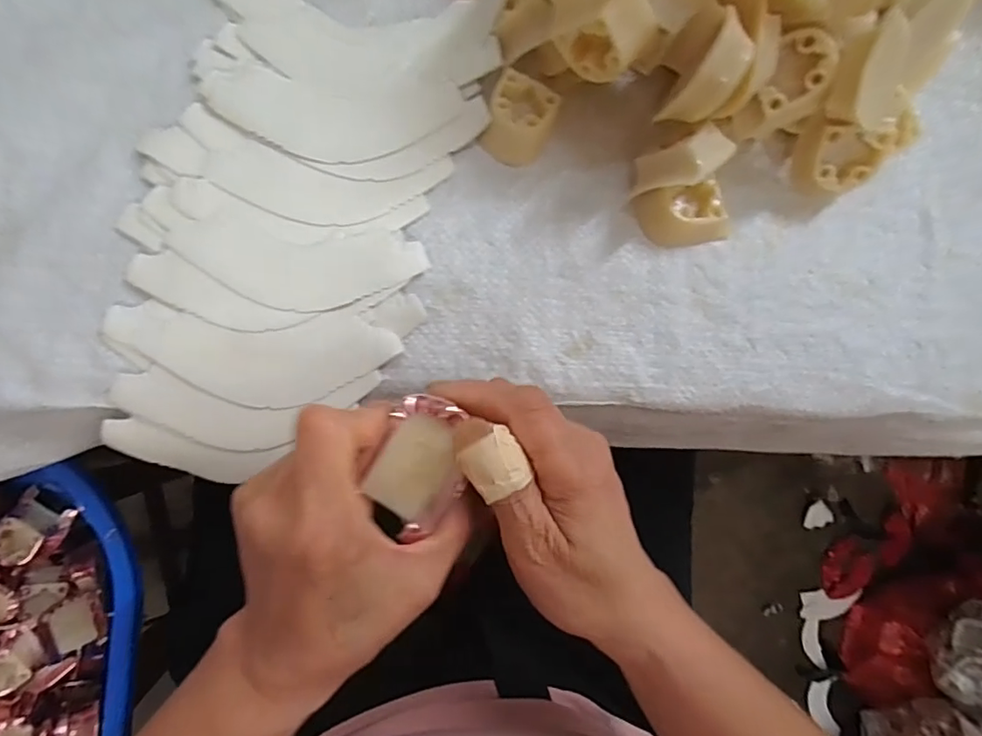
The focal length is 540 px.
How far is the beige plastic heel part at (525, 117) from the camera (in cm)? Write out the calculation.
Endpoints: (536, 80), (497, 161)
Real size ≈ 4.5 cm
Size in pixels = √((536 − 497)² + (161 − 80)²) = 90 px
Depth = focal length × real size ÷ size in pixels = 540 × 4.5 ÷ 90 = 27.0 cm
